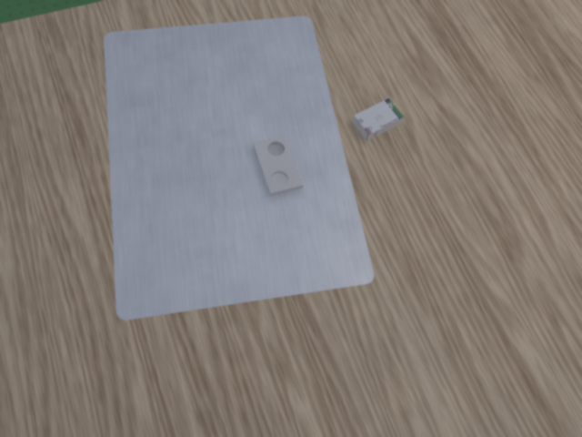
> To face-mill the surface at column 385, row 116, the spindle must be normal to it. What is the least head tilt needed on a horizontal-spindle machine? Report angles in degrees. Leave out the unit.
90
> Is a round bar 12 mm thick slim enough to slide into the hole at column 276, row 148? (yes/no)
yes
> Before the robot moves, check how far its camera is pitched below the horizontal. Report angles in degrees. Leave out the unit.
65
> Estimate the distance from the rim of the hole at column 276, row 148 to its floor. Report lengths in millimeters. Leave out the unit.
6
